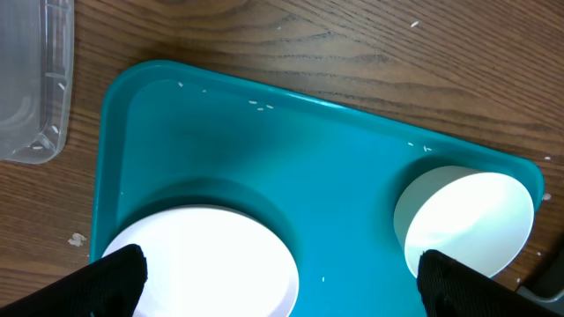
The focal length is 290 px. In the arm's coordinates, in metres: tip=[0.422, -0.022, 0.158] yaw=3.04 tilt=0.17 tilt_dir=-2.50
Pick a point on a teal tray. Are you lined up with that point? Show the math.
Teal tray: at (308, 163)
Going straight down, the gripper lands at: (258, 135)
Gap right in the image ≈ 0.045 m
Gap up in the image ≈ -0.027 m
Image right, in the arm's axes = (cos(yaw), sin(yaw)) = (cos(3.04), sin(3.04)) = (-0.995, 0.101)
Image up, in the arm's axes = (-sin(yaw), cos(yaw)) = (-0.101, -0.995)
Move = gap right · image right + gap up · image up = 0.045 · (-0.995, 0.101) + (-0.027) · (-0.101, -0.995) = (-0.042, 0.031) m
Goal = tip + move = (0.422, -0.022) + (-0.042, 0.031) = (0.380, 0.009) m
Length of the move = √((-0.042)² + 0.031²) = 0.052 m
Lined up (within 0.02 m)? 0.052 ≥ 0.02, so no
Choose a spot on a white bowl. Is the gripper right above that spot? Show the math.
White bowl: at (464, 212)
Going straight down, the gripper lands at: (258, 135)
Gap right in the image ≈ 0.207 m
Gap up in the image ≈ -0.083 m
Image right, in the arm's axes = (cos(yaw), sin(yaw)) = (cos(3.04), sin(3.04)) = (-0.995, 0.101)
Image up, in the arm's axes = (-sin(yaw), cos(yaw)) = (-0.101, -0.995)
Move = gap right · image right + gap up · image up = 0.207 · (-0.995, 0.101) + (-0.083) · (-0.101, -0.995) = (-0.198, 0.103) m
Goal = tip + move = (0.422, -0.022) + (-0.198, 0.103) = (0.224, 0.081) m
Length of the move = √((-0.198)² + 0.103²) = 0.223 m
Lined up (within 0.02 m)? 0.223 ≥ 0.02, so no
